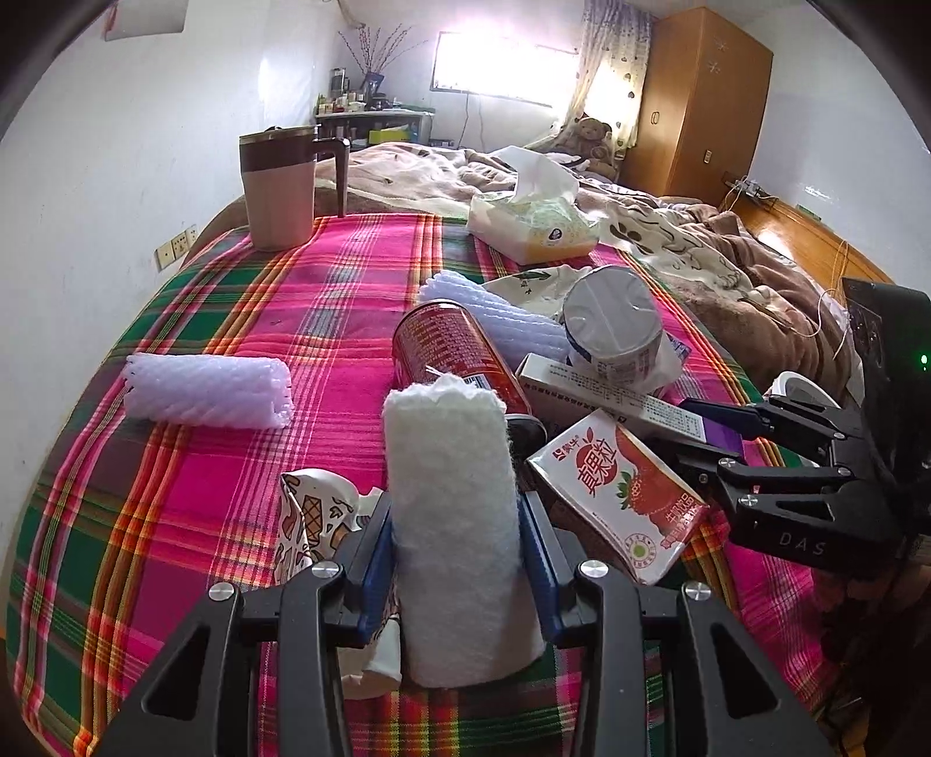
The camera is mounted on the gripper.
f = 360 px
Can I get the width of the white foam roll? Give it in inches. It measures about 1.4 in.
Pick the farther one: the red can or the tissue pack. Farther: the tissue pack
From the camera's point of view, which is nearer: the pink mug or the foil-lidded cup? Pretty sure it's the foil-lidded cup.
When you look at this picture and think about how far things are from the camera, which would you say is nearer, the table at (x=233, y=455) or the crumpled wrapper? The crumpled wrapper, I think.
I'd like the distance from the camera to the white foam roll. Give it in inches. I'd estimate 3.8 in.
